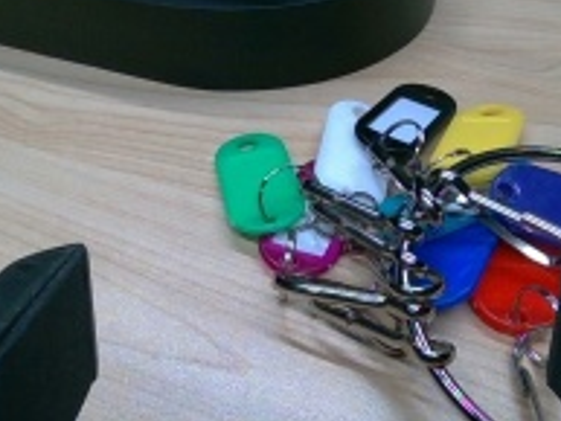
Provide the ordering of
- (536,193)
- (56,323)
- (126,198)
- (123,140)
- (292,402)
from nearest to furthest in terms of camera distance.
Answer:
(56,323) < (292,402) < (536,193) < (126,198) < (123,140)

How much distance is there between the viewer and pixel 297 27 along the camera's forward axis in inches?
8.24

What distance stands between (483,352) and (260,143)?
90mm

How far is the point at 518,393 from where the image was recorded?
136mm

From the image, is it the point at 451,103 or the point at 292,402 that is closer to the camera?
the point at 292,402

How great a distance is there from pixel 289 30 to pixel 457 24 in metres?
0.081

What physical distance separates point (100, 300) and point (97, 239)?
0.072 feet

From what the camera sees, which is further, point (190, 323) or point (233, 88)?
point (233, 88)

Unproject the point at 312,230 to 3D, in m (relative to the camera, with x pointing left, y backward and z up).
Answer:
(-0.008, -0.164, -0.005)

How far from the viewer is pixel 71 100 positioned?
22.4 cm

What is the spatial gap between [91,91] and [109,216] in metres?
0.066

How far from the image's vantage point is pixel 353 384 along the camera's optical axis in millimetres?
139

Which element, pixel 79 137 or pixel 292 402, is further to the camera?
pixel 79 137

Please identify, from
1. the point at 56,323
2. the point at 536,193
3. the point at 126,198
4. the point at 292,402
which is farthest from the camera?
the point at 126,198

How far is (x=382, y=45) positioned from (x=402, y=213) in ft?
0.320

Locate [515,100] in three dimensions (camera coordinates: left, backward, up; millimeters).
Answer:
(-78, -215, 36)

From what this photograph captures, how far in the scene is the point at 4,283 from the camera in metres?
0.082

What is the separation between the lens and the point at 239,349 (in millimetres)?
147

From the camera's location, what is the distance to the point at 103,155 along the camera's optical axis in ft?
0.659

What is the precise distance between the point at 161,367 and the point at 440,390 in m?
0.063

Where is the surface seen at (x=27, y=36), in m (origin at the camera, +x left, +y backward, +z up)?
(0.096, -0.242, 0.066)

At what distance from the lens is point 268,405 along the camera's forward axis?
0.136m

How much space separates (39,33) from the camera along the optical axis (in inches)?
9.41
